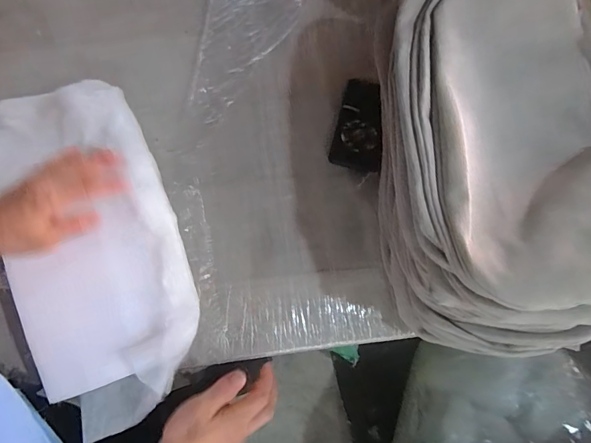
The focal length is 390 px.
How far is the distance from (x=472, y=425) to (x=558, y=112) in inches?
26.38

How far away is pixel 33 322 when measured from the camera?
44.1 cm

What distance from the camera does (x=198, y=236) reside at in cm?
56.2

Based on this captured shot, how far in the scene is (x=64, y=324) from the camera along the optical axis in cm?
45.2

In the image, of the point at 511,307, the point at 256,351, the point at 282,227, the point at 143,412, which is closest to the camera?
the point at 511,307

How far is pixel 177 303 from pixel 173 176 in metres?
0.218

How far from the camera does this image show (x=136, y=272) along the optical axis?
1.571 feet

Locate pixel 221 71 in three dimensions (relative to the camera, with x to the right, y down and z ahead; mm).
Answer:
(-131, -256, 671)

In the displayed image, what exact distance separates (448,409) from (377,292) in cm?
56.4

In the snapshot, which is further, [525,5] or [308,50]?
[308,50]

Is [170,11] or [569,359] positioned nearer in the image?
[170,11]

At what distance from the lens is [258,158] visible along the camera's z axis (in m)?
0.625

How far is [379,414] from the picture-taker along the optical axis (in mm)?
1161

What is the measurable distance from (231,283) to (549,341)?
1.344 feet

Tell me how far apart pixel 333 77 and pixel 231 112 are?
0.607 feet

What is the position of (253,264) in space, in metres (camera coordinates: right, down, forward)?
(-0.064, 0.065, 0.561)

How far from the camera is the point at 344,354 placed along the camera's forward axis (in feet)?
3.833

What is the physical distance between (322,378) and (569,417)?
0.610 meters

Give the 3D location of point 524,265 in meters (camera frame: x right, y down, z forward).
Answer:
(0.231, 0.047, 0.421)

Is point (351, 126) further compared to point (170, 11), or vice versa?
point (170, 11)

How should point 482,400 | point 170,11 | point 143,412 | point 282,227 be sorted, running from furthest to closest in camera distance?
1. point 482,400
2. point 170,11
3. point 282,227
4. point 143,412

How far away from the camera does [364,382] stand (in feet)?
3.877

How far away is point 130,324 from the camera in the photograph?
0.466m
